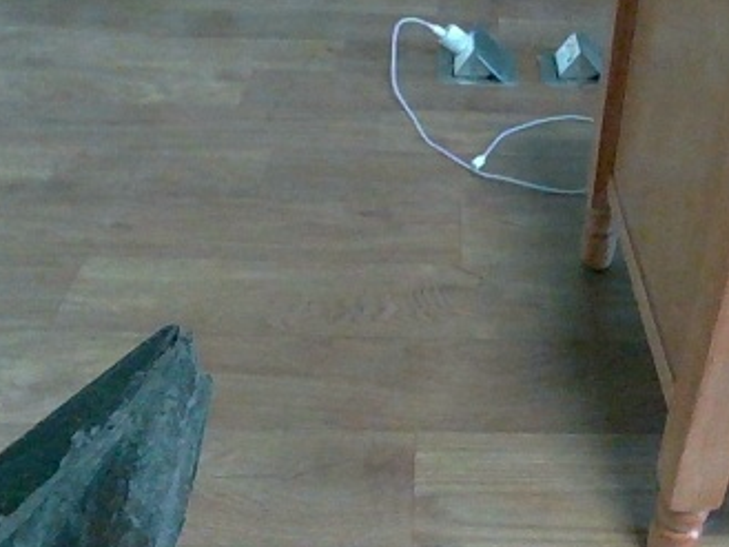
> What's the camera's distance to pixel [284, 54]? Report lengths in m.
approximately 1.444 m
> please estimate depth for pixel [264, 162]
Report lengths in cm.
approximately 117.9 cm
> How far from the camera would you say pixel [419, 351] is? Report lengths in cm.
approximately 88.2 cm
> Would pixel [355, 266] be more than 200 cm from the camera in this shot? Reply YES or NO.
NO
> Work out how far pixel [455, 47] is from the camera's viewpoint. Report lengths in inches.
approximately 54.5 in
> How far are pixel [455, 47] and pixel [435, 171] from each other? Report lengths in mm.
approximately 340 mm
